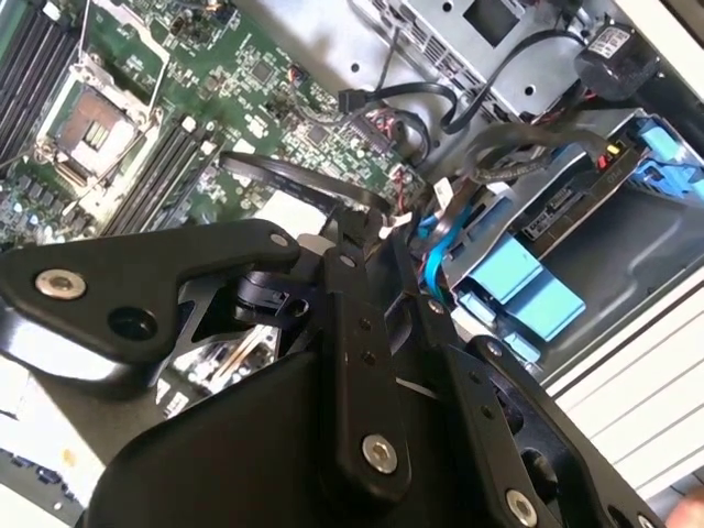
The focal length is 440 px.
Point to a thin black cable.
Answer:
(297, 176)

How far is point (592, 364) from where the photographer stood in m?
0.204

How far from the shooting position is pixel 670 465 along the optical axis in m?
0.415

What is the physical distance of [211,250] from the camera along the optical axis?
0.091 m

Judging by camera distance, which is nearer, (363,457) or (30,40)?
(363,457)

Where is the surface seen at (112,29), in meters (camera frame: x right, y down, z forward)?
(-0.172, -0.169, 0.311)

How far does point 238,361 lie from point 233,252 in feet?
1.003

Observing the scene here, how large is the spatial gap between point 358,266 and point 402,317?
0.061 feet

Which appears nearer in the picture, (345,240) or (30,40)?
(345,240)

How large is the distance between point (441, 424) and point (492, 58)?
0.206 meters

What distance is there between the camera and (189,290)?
0.084 meters

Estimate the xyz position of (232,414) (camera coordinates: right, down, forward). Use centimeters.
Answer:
(-1.8, 2.3, 6.7)

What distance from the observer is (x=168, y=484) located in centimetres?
5.4

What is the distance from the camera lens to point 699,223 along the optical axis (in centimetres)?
20.7

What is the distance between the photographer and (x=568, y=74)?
22.5cm

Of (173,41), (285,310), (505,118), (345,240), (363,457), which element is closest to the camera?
(363,457)

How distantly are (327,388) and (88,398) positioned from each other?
0.121 feet

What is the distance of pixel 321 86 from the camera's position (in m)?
0.313
